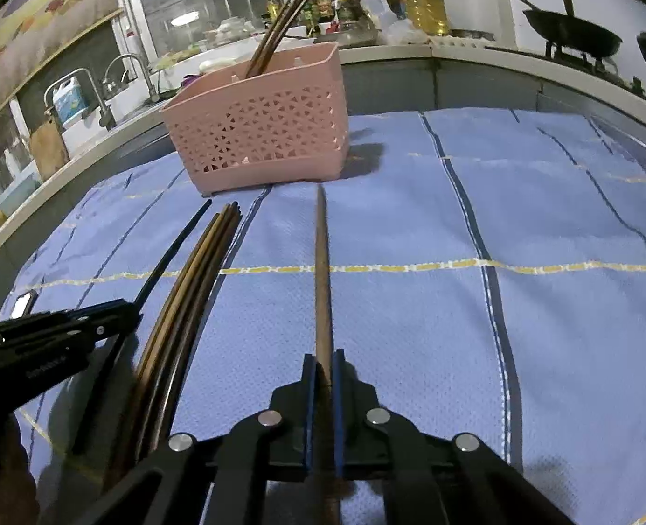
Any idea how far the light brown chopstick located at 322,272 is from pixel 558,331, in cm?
Just about 13.5 cm.
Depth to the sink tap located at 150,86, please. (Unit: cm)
Roughly 77.0 cm from the viewpoint.
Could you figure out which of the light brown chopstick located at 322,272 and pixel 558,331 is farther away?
That's the light brown chopstick located at 322,272.
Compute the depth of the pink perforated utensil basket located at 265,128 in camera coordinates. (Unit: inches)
Its depth is about 8.5 in.
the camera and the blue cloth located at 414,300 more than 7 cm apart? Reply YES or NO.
YES.
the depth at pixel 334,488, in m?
Roughly 0.085 m.
